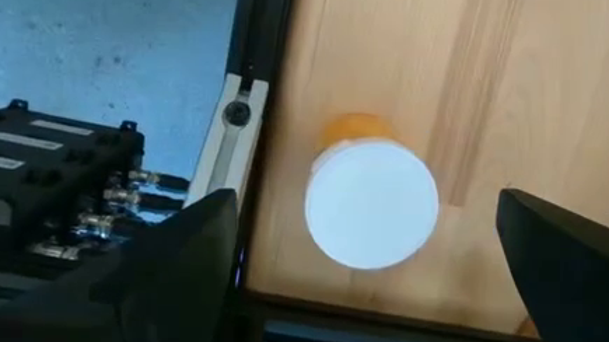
Can you estimate how wide the white cap actually is in centimeters? Round it. Say it as you would aloud. four centimetres
The white cap is how far from the camera in centimeters? Round it. Say it as you would aloud. fifteen centimetres
